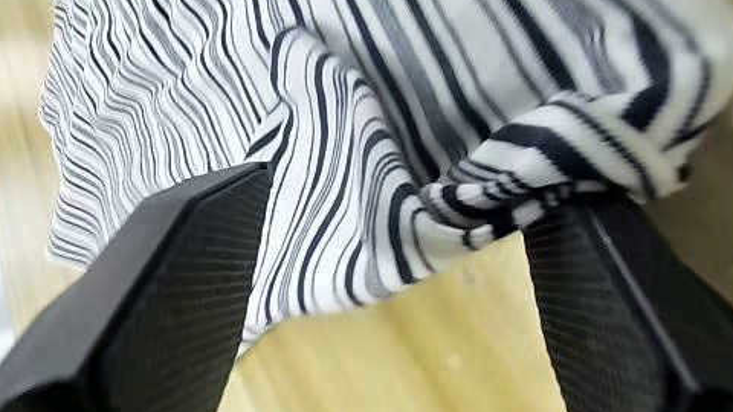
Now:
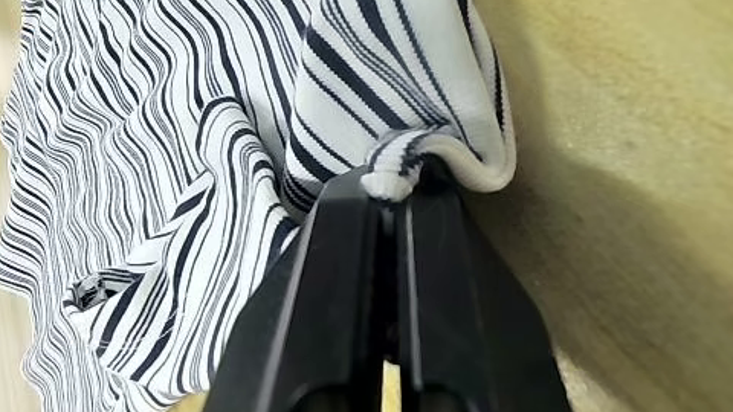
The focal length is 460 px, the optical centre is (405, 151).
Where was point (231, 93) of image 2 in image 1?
[297, 23]
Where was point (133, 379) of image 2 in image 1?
hidden
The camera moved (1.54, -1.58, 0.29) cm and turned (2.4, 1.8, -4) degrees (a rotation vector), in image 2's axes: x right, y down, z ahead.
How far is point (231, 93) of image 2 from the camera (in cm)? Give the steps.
Match in image 1: (297, 23)
Lens distortion: small
Without the rotation = (297, 23) rotated by (-2.4, -1.8, 4) degrees = (291, 35)
Shift in x = 291 - 231 = 60 px
Pixels from centre = 291 - 405 = -114 px
Depth = (focal length · move right - pixels from centre · move ahead) / shift = (460 · 1.54 - (-114) · 0.29) / 60 = (708.4 - (-33.06)) / 60 = 741.46 / 60 = 12.4 cm
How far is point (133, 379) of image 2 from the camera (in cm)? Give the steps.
Match in image 1: hidden, so can't triangulate
Depth by eye ≈ 15.8 cm
